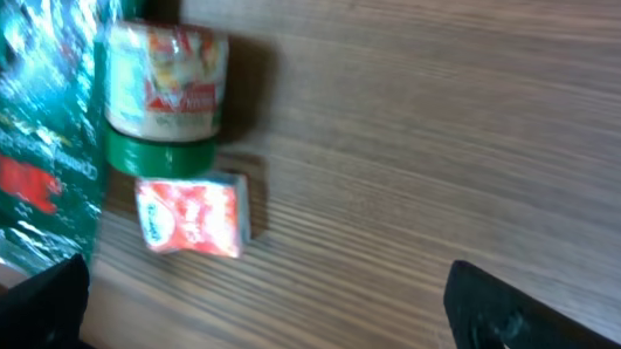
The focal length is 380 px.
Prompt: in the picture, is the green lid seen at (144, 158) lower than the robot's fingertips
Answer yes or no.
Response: No.

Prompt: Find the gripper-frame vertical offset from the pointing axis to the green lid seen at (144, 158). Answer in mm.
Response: 27 down

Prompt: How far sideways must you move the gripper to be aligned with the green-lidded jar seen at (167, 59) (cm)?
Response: 5.2 left

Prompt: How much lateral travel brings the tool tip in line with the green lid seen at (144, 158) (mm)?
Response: 69 left

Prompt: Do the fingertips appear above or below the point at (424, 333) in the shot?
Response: Above.

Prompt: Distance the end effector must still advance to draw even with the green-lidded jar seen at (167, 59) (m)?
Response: 0.123

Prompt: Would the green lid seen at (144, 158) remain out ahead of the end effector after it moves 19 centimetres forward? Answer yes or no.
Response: No.

